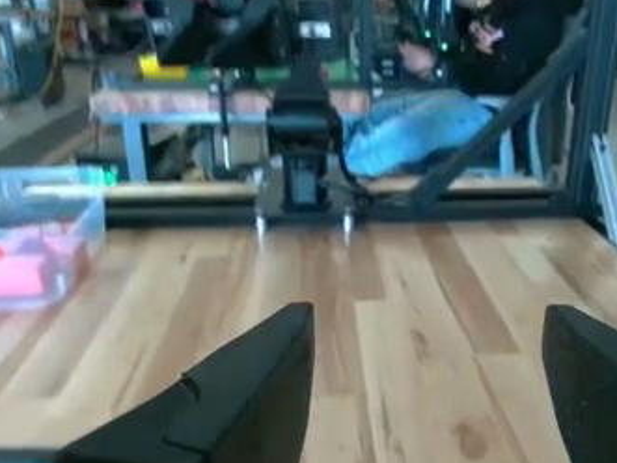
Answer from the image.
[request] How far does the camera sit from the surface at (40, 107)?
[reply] 4880 millimetres
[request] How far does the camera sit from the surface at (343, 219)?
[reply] 757 millimetres
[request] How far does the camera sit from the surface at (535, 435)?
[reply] 391 millimetres
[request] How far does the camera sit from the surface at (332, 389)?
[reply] 453 millimetres
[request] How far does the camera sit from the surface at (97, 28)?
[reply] 4647 millimetres
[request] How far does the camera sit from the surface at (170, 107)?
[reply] 1753 millimetres
